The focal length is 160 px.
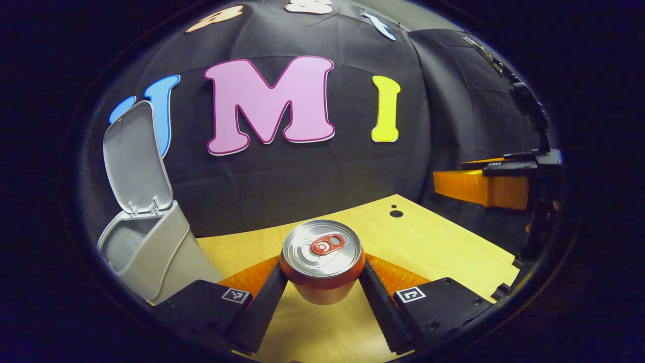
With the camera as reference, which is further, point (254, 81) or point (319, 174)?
point (319, 174)

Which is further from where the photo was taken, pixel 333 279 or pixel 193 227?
pixel 193 227

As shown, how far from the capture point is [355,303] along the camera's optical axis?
258mm

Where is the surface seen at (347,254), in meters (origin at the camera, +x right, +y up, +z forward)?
(0.017, -0.053, 0.101)

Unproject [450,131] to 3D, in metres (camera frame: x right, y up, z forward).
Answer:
(0.548, 0.269, 0.488)

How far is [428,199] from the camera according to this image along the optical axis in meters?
0.721

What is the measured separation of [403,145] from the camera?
0.570 metres

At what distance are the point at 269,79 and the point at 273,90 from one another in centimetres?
4.0

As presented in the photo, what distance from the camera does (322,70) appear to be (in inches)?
13.24

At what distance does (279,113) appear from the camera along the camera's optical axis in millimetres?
365

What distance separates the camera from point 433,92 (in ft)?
1.503

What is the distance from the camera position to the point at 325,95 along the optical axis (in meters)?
0.379

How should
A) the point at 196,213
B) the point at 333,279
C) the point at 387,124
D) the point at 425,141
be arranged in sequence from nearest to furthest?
the point at 333,279, the point at 196,213, the point at 387,124, the point at 425,141

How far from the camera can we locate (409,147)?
0.590m

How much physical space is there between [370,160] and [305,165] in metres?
0.238

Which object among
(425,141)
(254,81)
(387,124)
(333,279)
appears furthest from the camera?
(425,141)

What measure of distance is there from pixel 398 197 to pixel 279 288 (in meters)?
0.698

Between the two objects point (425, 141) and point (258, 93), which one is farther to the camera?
point (425, 141)

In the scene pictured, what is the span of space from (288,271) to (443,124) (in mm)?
781

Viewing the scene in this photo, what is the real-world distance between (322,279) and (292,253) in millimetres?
29

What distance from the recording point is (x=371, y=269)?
0.334ft

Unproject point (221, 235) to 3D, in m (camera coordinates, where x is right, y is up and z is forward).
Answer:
(-0.375, -0.204, 0.486)

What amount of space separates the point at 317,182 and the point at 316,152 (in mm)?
113
